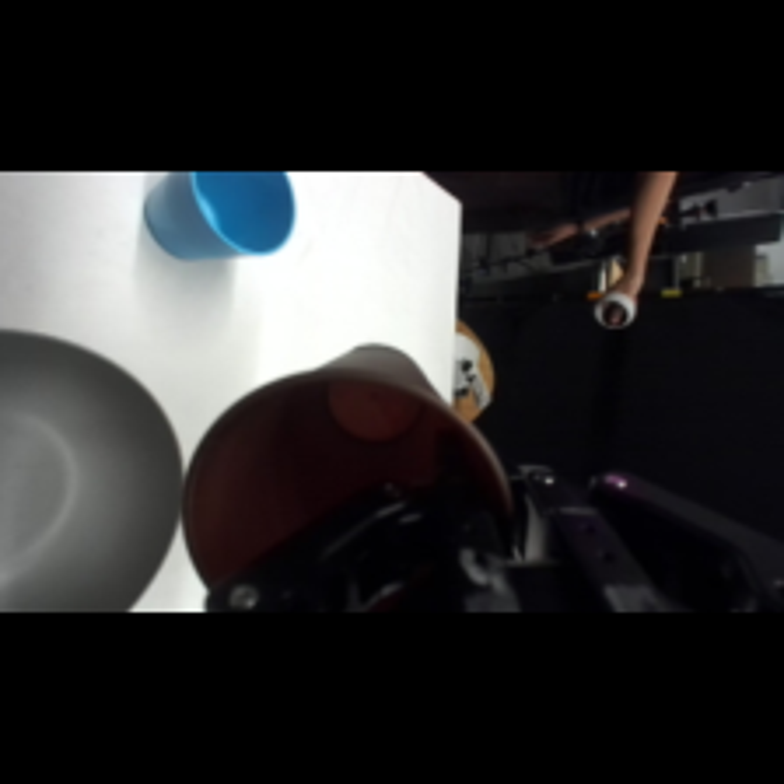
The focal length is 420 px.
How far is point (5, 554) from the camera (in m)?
0.240
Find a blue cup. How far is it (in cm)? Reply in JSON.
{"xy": [194, 215], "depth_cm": 26.0}
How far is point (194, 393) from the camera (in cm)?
33.2
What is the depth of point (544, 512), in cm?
10.2
